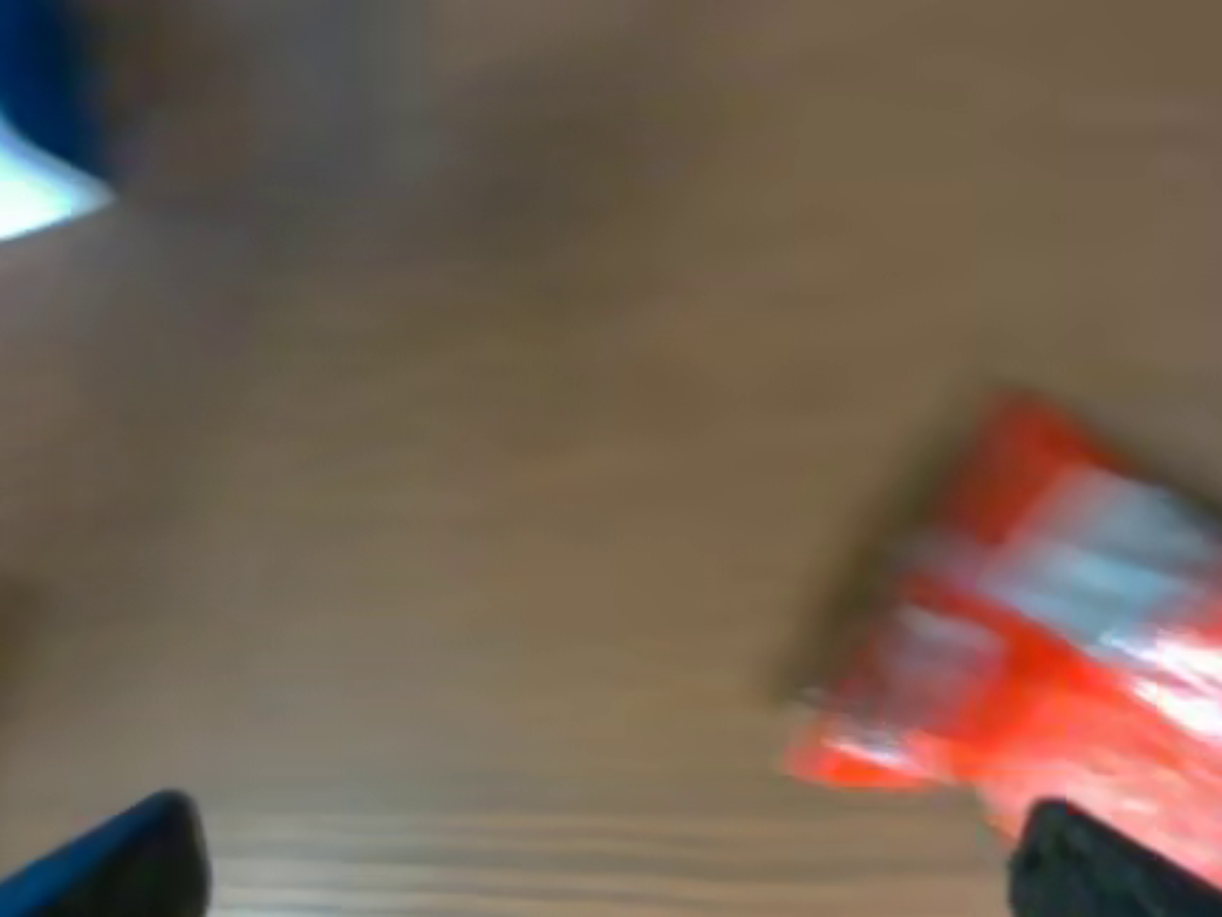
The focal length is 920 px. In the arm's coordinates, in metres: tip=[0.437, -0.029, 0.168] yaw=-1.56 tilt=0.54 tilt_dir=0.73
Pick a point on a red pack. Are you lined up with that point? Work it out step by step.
Red pack: at (1113, 666)
Spot straight below the gripper: (839, 615)
Error right in the image ≈ 0.066 m
Error up in the image ≈ -0.005 m
Image right, in the arm's axes = (cos(yaw), sin(yaw)) = (cos(-1.56), sin(-1.56)) = (0.011, -1.000)
Image up, in the arm's axes = (-sin(yaw), cos(yaw)) = (1.000, 0.011)
Move = error right × image right + error up × image up = 0.066 × (0.011, -1.000) + (-0.005) × (1.000, 0.011) = (-0.004, -0.066) m
Target = tip + move = (0.437, -0.029) + (-0.004, -0.066) = (0.433, -0.095) m
Length of the move = √((-0.004)² + (-0.066)²) = 0.066 m
Lined up (within 0.02 m)? 0.066 ≥ 0.02, so no
